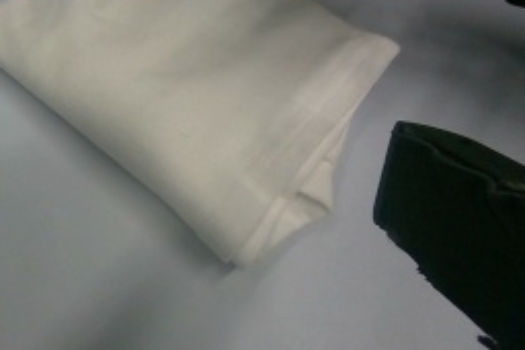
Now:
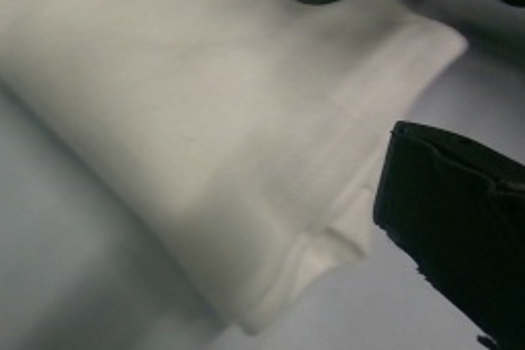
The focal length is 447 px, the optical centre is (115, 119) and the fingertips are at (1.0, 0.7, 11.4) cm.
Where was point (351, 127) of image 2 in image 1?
[312, 118]
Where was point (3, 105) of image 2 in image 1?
[58, 130]
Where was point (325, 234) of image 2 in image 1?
[297, 197]
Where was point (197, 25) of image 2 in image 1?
[188, 57]
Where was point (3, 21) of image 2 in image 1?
[51, 70]
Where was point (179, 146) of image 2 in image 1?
[180, 140]
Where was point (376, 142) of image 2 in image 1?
[331, 128]
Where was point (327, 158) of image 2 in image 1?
[292, 141]
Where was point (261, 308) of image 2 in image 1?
[248, 246]
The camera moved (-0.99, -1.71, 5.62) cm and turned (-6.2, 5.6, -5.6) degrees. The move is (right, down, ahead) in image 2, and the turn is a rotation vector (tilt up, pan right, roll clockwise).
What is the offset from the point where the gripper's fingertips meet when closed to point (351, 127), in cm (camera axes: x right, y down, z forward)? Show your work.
Same point in image 1: (312, 118)
Lens distortion: small
Corrected for the turn = (312, 118) rotated by (6.2, -5.6, 5.6) degrees = (264, 87)
Disparity in x = 264 − 351 = -87 px
Pixels from centre = 264 − 115 = 149 px
Depth = (focal length × move right − pixels from centre × move ahead) ÷ disparity = (447 × (-0.99) − 149 × 5.62) ÷ (-87) = (-442.53 − 837.38) ÷ (-87) = -1279.91 ÷ (-87) = 14.7 cm
Right of the camera = (x − centre x) × depth ÷ focal length = (351 − 115) × 14.7 ÷ 447 = 7.8 cm
Down from the camera = (y − centre y) × depth ÷ focal length = (127 − 119) × 14.7 ÷ 447 = 0.3 cm
Offset = (right, down, depth) − fingertips = (7.8, 0.3, 14.7) − (1.0, 0.7, 11.4) = (6.8, -0.4, 3.3) cm
Between the fingers? no
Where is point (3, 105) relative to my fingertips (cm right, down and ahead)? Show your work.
Same point in image 1: (58, 130)
Lens distortion: small
Corrected for the turn = (58, 130) rotated by (6.2, -5.6, 5.6) degrees = (14, 73)
Disparity in y = 73 − 105 = -32 px
Pixels from centre = 73 − 119 = -46 px
Depth = (focal length × move down − pixels from centre × move ahead) ÷ disparity = (447 × (-1.71) − (-46) × 5.62) ÷ (-32) = (-764.37 − (-258.52)) ÷ (-32) = -505.85 ÷ (-32) = 15.8 cm
Right of the camera = (x − centre x) × depth ÷ focal length = (3 − 115) × 15.8 ÷ 447 = -4.0 cm
Down from the camera = (y − centre y) × depth ÷ focal length = (105 − 119) × 15.8 ÷ 447 = -0.5 cm
Offset = (right, down, depth) − fingertips = (-4.0, -0.5, 15.8) − (1.0, 0.7, 11.4) = (-5.0, -1.2, 4.4) cm
Between the fingers? no
